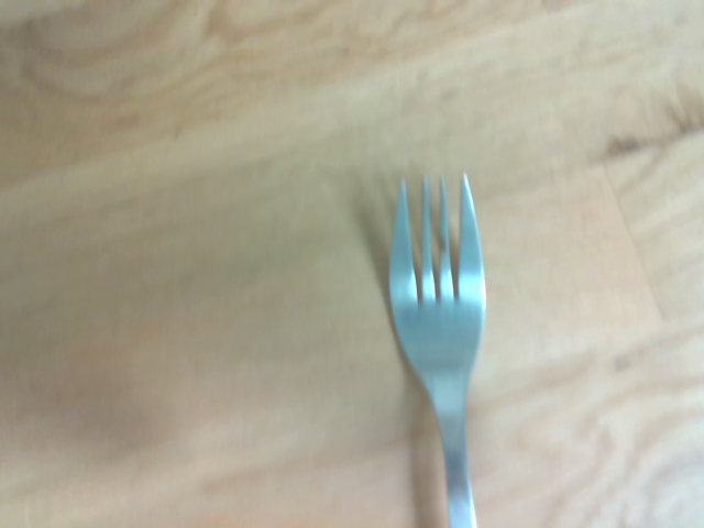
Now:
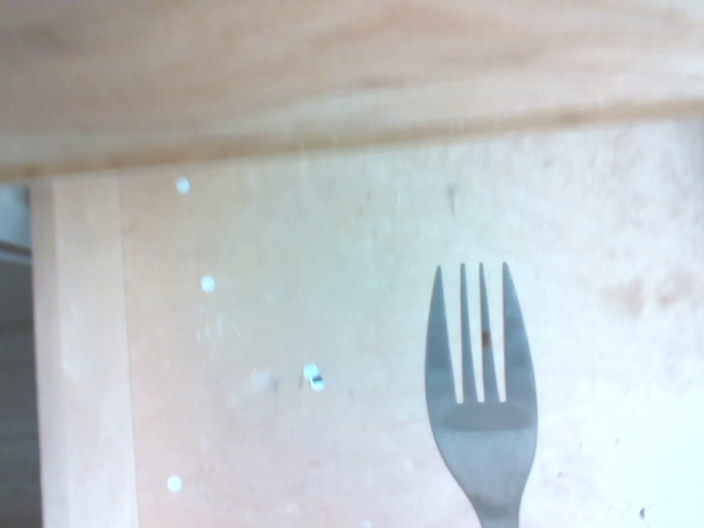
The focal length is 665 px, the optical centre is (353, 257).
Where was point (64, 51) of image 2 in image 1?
out of view
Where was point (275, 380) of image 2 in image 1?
out of view
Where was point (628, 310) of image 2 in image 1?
out of view
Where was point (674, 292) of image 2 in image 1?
out of view
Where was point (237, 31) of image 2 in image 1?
out of view
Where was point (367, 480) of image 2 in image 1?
out of view
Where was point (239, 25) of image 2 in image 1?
out of view
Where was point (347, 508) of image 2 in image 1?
out of view
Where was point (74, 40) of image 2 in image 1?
out of view
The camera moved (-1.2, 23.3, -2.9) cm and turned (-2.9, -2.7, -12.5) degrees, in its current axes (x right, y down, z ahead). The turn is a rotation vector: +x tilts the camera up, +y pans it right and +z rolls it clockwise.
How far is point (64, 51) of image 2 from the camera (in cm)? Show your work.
In image 1: out of view, so can't triangulate
Depth: about 22.4 cm
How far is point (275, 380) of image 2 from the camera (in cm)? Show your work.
In image 1: out of view, so can't triangulate
Depth: about 40.0 cm
